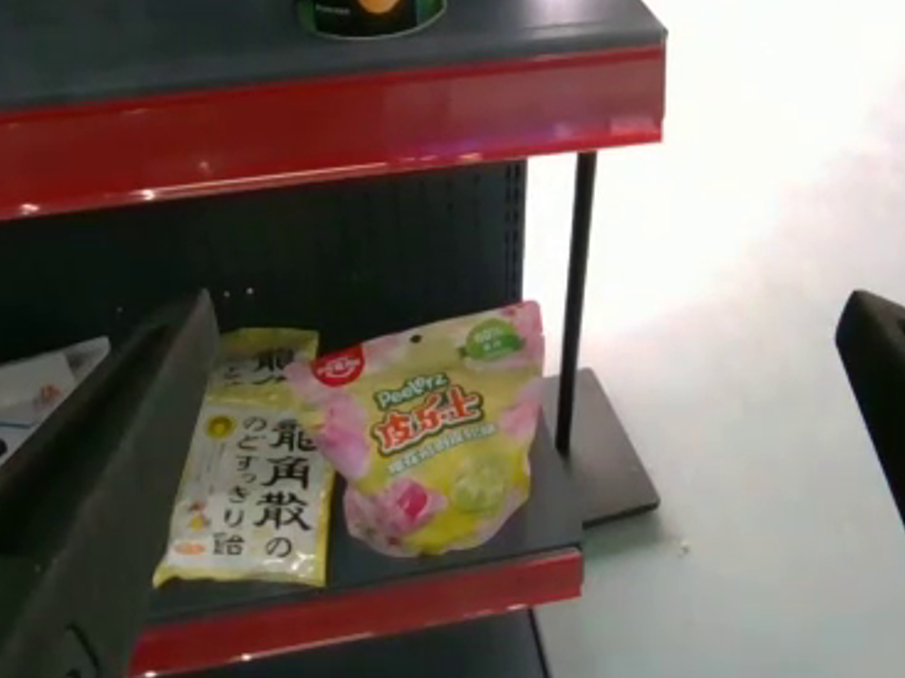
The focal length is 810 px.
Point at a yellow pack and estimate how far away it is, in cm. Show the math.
Location: (422, 398)
Endpoints: (337, 466), (540, 412)
Apparent size = √((540 − 337)² + (466 − 412)²) = 210 px
Real size ≈ 15.1 cm
Depth = focal length × real size ÷ apparent size = 810 × 15.1 ÷ 210 = 58.2 cm
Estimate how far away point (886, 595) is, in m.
1.151
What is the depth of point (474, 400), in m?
0.571
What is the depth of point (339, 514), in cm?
66.5
